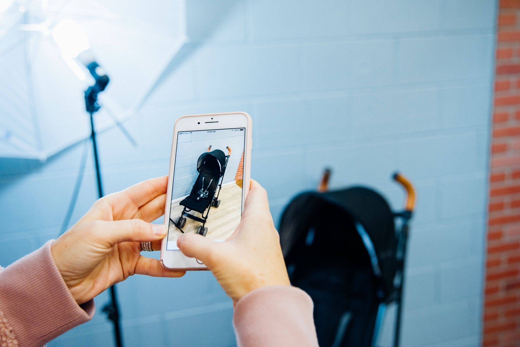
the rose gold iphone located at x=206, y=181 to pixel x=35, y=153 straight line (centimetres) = 24.7
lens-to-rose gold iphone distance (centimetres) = 36.8
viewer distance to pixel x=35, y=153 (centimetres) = 48.1
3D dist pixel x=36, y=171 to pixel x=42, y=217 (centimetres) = 5.6
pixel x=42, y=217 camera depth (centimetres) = 48.8
